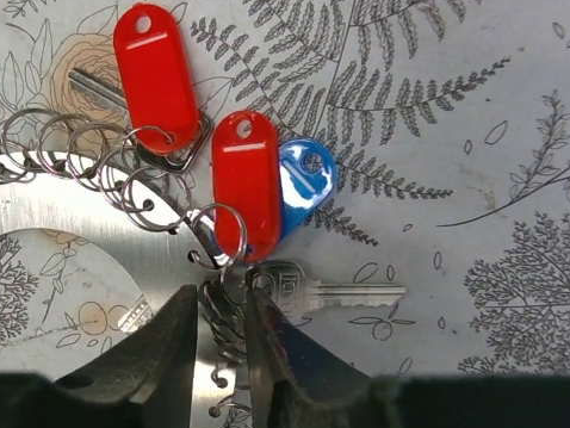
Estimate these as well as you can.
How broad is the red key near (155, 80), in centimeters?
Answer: 2.1 centimeters
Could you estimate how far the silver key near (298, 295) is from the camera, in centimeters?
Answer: 15.8 centimeters
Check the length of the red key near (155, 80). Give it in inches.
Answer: 2.0 inches
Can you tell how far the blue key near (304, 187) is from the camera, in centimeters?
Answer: 14.7 centimeters
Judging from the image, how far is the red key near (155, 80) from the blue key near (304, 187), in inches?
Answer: 2.3 inches
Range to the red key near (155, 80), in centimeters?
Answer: 14.9 centimeters
